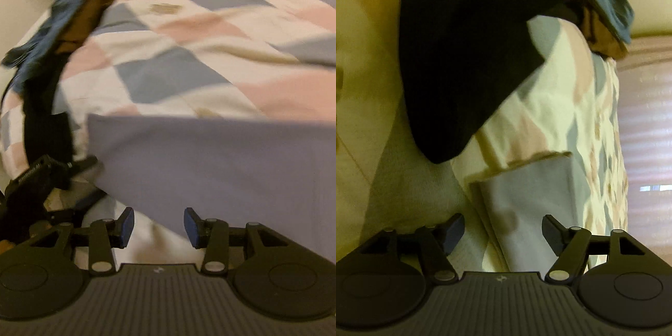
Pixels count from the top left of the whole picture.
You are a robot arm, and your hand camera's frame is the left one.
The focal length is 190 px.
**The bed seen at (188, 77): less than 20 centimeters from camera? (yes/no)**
No.

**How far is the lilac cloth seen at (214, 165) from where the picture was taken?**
Roughly 17.9 centimeters.

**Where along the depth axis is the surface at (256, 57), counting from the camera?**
About 20.6 centimeters from the camera.

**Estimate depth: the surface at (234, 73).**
Roughly 21.2 centimeters.

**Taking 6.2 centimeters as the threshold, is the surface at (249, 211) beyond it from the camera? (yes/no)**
Yes.

